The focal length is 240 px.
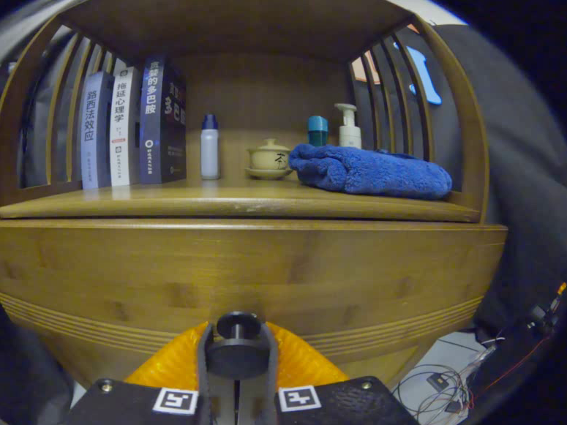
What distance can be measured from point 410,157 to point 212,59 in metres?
0.483

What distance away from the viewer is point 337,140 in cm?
52.5

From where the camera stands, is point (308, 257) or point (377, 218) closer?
point (308, 257)

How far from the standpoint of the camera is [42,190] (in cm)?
18.9

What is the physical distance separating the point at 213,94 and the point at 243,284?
1.597 ft

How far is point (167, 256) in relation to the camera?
136 millimetres

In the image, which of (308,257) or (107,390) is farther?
(308,257)

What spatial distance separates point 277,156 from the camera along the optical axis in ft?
1.299

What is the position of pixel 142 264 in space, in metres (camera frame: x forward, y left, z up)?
(0.133, 0.091, -0.038)

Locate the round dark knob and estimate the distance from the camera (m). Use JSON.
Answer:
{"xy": [238, 345], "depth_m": 0.107}

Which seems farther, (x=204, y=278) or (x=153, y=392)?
(x=204, y=278)

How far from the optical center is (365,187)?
22.5 cm

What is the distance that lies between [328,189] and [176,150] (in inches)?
11.74

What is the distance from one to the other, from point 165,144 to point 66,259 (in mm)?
273

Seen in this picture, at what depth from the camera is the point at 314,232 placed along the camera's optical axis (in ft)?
0.497

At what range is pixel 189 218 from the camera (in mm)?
155

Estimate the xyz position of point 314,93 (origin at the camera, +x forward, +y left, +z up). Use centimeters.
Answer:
(50.0, -8.6, 32.3)

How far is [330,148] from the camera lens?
252 mm
